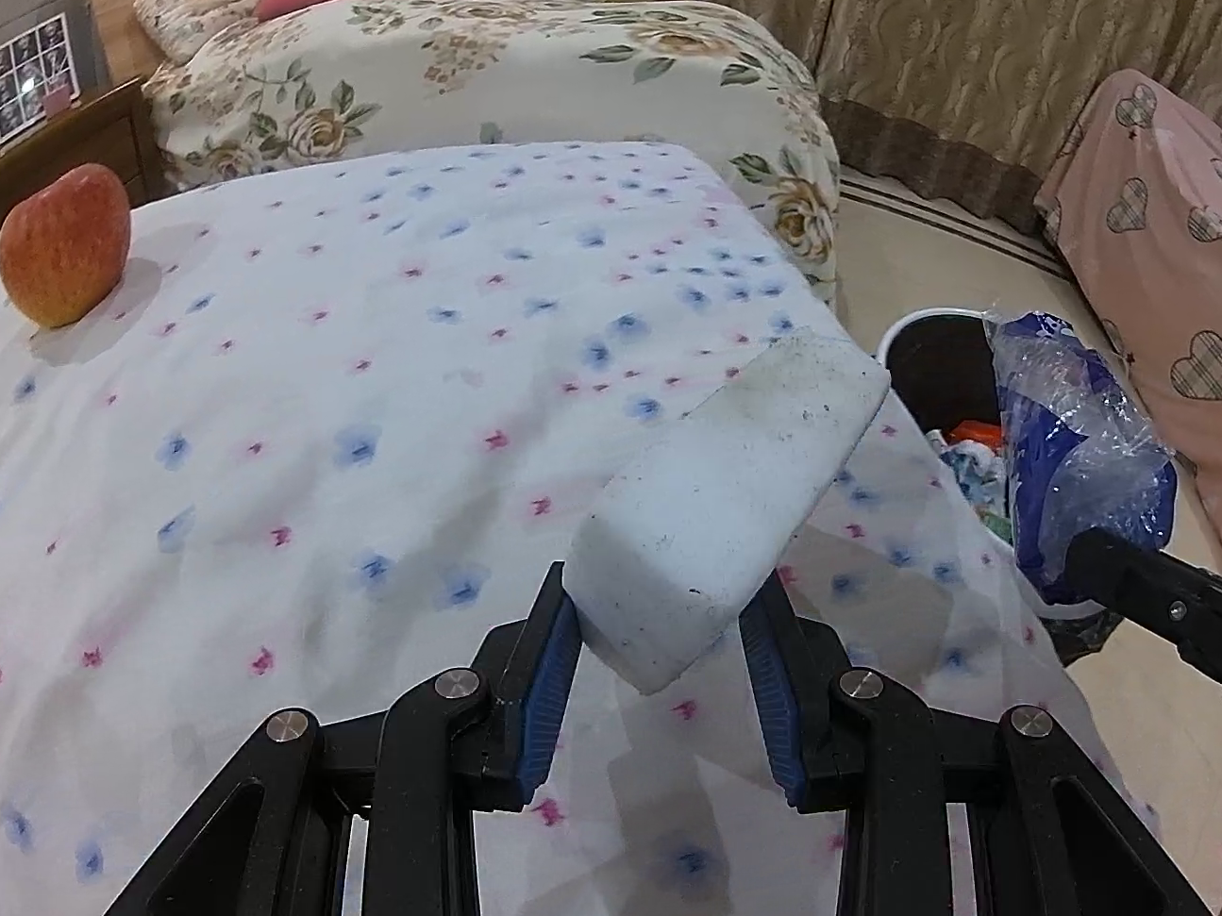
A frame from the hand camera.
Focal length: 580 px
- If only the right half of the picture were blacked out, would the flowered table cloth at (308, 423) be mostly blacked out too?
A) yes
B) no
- B)
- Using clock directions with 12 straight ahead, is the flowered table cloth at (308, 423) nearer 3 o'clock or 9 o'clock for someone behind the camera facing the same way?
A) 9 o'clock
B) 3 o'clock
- A)
